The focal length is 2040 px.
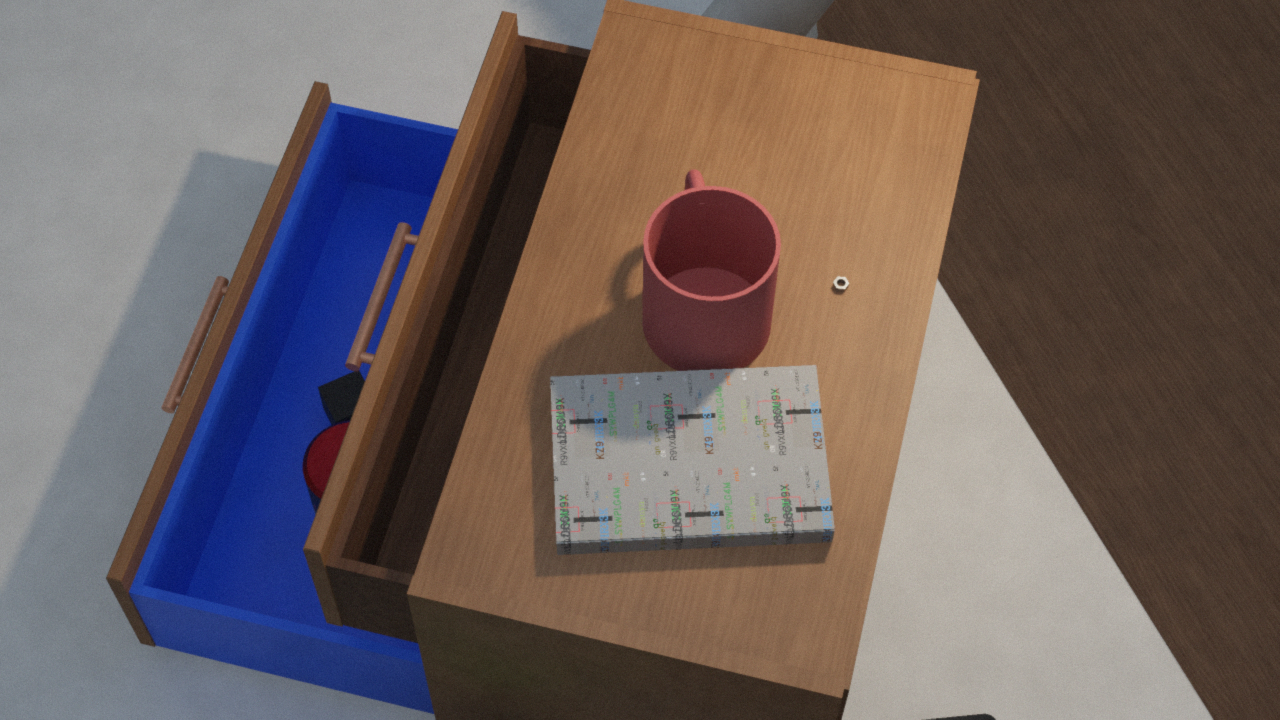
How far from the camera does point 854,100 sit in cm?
150.9

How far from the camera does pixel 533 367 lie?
1392 mm

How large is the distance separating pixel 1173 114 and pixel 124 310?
160.2cm

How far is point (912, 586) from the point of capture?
1637mm

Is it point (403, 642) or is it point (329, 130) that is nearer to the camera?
point (403, 642)

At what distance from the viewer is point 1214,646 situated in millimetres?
2411

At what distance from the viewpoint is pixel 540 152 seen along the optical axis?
5.429 feet

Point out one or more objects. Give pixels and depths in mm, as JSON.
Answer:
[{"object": "book", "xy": [689, 460], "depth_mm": 1337}]

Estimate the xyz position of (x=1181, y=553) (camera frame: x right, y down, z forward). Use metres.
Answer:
(0.657, 0.235, 2.471)

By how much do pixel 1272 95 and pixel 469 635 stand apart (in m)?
1.862

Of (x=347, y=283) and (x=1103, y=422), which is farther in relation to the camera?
(x=1103, y=422)

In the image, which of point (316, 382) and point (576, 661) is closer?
point (576, 661)

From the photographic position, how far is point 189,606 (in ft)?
4.915

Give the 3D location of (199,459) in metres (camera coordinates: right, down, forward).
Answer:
(-0.340, 0.077, 1.571)

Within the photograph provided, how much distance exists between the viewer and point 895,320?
1413 millimetres

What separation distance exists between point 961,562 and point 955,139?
362mm

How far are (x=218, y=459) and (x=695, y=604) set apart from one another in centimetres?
49.0

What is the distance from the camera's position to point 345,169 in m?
1.791
